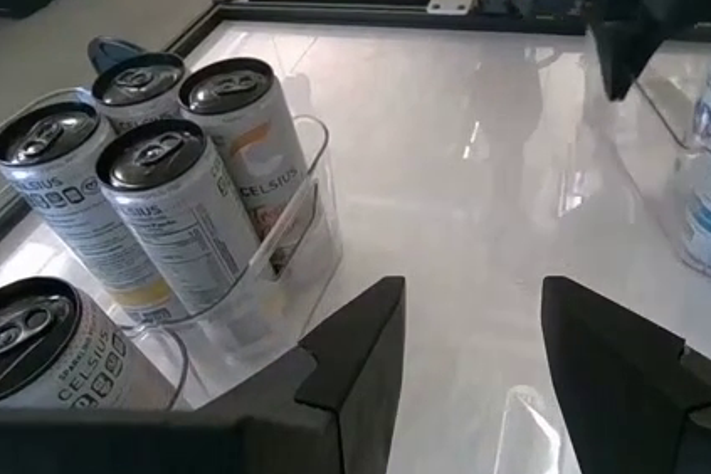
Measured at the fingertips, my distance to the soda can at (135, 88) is 29.5 centimetres.
